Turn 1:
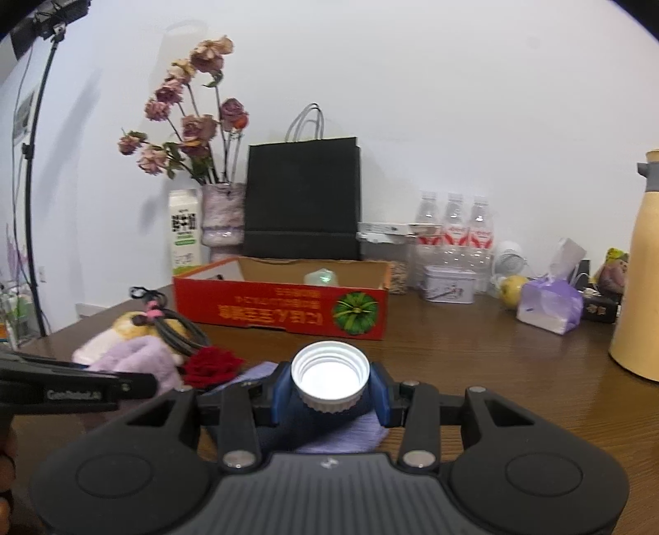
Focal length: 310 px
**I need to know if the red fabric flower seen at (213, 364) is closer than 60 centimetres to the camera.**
Yes.

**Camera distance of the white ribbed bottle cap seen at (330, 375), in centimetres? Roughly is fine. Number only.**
14

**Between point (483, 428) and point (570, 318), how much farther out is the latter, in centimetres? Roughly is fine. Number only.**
33

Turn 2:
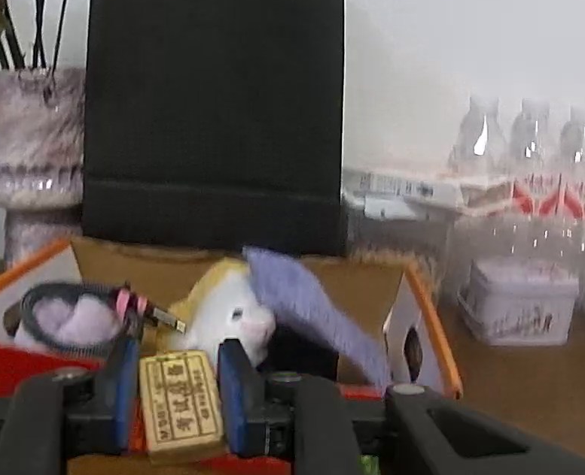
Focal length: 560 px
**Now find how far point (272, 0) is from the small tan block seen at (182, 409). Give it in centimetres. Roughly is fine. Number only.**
43

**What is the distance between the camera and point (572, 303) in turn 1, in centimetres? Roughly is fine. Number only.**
40

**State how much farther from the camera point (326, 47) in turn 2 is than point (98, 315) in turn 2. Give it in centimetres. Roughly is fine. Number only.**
10

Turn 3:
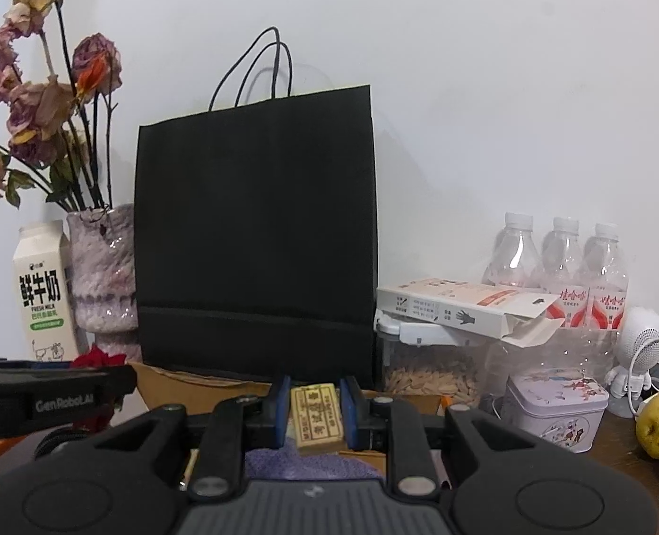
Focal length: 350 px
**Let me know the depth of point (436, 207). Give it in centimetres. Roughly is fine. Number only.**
38

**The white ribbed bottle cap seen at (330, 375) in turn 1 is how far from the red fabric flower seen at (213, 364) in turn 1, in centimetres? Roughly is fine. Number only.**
16

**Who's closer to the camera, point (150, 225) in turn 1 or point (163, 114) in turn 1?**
point (163, 114) in turn 1

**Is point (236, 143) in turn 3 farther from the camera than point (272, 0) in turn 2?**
No.

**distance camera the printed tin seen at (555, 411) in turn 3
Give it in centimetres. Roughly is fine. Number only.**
25

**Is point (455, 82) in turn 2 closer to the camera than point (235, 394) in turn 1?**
No.

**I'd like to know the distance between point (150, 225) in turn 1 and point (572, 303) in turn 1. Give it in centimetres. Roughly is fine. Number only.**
111

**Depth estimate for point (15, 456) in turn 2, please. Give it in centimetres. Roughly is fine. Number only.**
6

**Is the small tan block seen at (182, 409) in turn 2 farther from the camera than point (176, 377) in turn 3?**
No.

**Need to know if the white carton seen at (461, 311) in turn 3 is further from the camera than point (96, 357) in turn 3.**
Yes.

